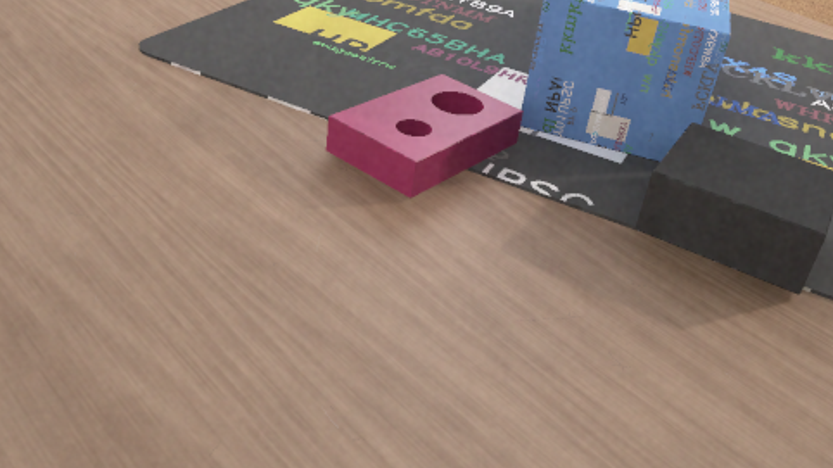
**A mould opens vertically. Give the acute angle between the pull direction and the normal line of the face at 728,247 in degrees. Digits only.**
90

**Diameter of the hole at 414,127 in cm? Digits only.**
1.8

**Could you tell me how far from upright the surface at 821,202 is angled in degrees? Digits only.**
90

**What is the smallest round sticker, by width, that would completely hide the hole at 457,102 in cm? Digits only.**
2.8

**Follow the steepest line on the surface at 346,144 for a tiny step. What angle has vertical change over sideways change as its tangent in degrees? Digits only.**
90

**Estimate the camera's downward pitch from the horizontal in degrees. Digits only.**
34

